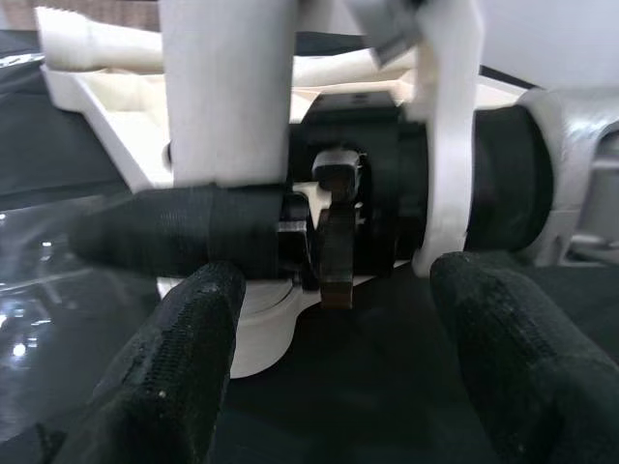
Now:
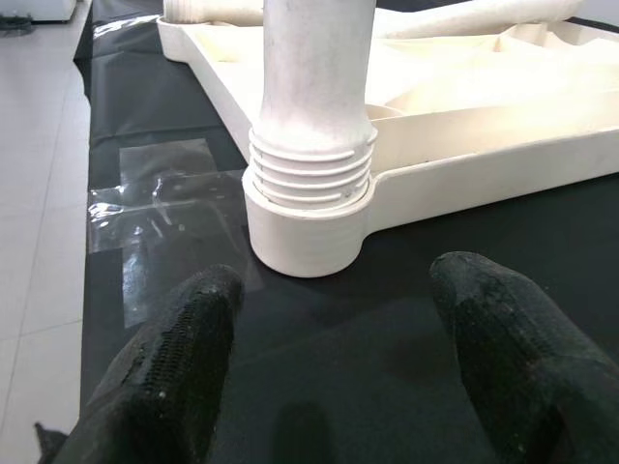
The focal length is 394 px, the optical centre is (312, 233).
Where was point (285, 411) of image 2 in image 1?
out of view
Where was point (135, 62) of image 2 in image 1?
[20, 107]
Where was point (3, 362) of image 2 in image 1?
out of view
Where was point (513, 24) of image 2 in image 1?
[408, 69]
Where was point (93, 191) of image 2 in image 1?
out of view
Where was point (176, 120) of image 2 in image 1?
[68, 175]
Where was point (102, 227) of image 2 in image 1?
out of view
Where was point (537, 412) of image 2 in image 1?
on the gripper
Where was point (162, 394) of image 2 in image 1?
on the gripper
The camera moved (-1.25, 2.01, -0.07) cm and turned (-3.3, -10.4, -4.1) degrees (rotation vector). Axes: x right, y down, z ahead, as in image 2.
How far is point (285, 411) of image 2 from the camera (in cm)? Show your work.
Same point in image 1: out of view, so can't triangulate
Estimated depth ≈ 14.8 cm
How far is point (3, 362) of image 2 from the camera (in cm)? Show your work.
Same point in image 1: out of view, so can't triangulate
Estimated depth ≈ 82.1 cm
